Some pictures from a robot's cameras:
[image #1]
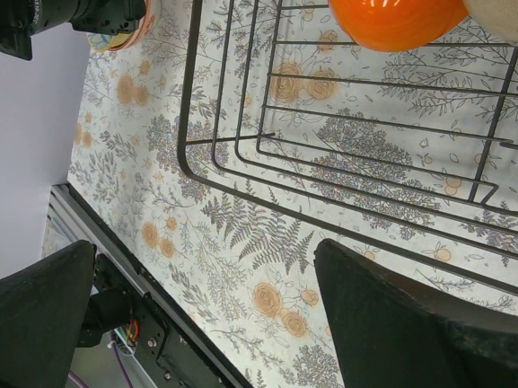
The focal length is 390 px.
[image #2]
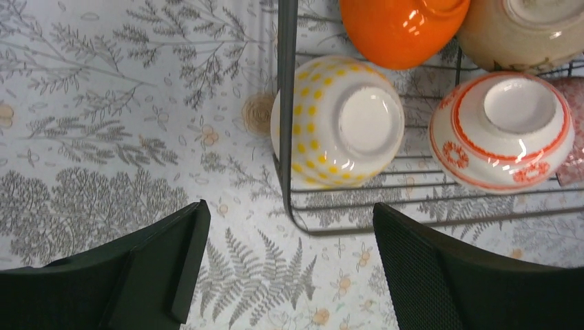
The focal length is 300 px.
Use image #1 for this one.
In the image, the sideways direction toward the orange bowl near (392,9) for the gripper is right.
